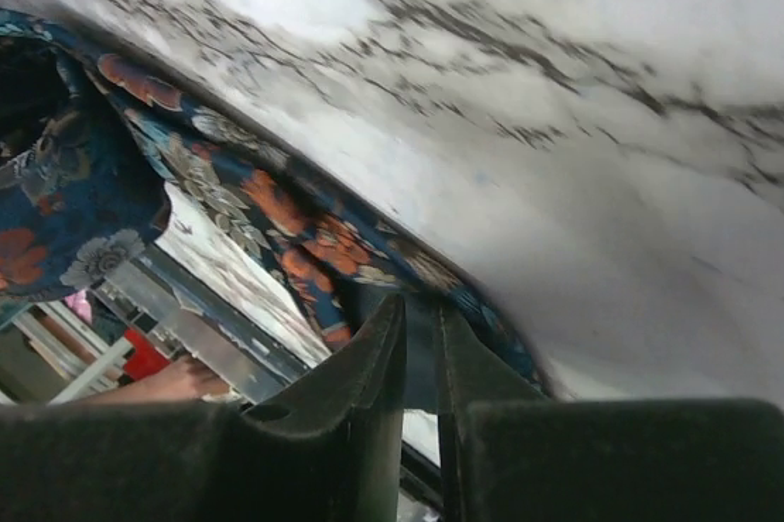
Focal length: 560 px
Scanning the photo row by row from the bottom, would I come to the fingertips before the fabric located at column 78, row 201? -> yep
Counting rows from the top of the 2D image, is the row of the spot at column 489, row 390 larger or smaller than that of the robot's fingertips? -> larger
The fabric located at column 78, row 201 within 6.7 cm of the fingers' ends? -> nope
